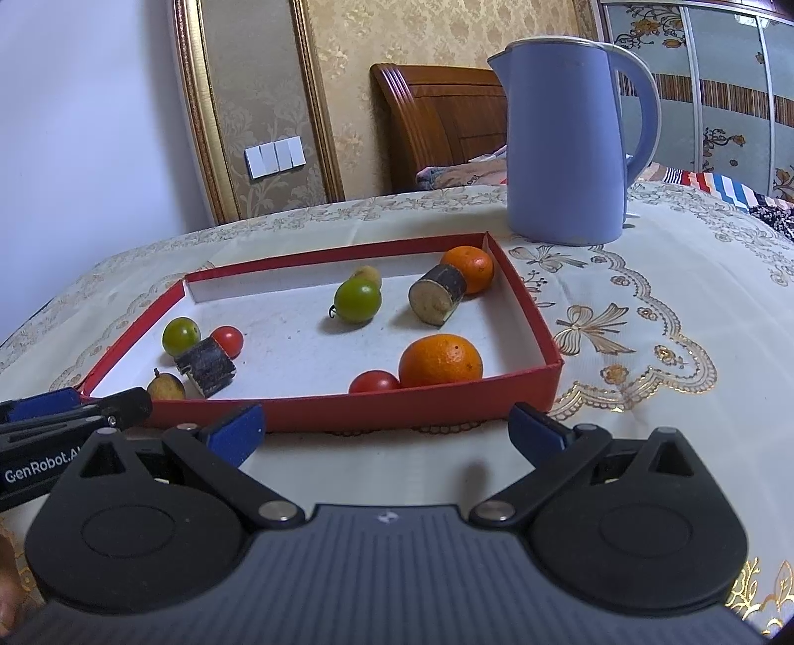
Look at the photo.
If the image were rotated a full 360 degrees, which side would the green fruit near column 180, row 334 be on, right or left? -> left
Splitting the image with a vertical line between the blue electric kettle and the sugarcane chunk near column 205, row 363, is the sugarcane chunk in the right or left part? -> left
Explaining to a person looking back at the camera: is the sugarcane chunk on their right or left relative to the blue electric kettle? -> right
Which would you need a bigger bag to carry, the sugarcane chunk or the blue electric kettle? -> the blue electric kettle
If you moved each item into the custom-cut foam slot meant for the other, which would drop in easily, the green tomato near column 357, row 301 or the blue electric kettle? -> the green tomato
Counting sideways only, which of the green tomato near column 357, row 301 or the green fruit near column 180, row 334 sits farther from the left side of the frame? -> the green tomato
